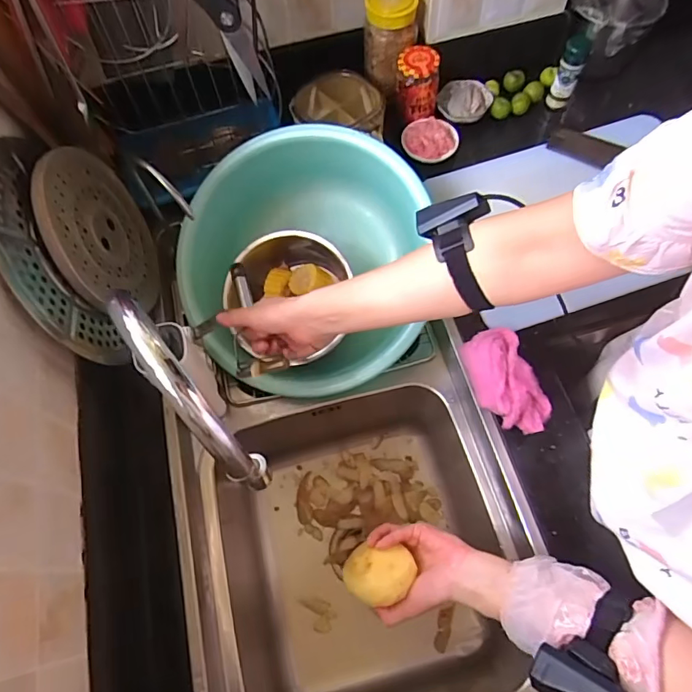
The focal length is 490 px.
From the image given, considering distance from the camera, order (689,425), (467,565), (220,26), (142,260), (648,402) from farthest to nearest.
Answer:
(142,260) > (220,26) > (467,565) > (648,402) > (689,425)

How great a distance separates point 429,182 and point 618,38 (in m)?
0.40

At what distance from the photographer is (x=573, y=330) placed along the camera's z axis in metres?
0.71

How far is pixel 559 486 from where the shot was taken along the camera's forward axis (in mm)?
599

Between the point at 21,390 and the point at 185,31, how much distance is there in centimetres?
46.3

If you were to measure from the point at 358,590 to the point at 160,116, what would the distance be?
2.557ft

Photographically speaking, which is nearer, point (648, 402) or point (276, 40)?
point (648, 402)

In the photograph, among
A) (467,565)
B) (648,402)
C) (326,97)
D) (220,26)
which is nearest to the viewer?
(648,402)

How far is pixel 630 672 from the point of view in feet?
1.21

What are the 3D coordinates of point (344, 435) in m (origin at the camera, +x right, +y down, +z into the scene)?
(-0.002, 0.156, 0.841)

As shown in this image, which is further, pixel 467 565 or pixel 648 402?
pixel 467 565

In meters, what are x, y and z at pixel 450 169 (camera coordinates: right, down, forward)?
(0.173, -0.291, 0.803)

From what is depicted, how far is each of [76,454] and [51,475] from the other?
49 mm

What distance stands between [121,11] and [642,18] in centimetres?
80.2

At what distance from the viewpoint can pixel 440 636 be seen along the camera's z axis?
0.73 metres

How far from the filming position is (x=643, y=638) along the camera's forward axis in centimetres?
37.4

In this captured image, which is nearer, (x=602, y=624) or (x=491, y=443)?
(x=602, y=624)

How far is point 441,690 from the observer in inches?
26.71

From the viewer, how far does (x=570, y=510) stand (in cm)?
58.4

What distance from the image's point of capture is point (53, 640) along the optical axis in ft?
1.36

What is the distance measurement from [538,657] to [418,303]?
1.057 ft

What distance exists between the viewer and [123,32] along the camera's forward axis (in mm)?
577

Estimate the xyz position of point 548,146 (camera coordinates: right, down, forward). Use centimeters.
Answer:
(33.5, -33.1, 80.7)
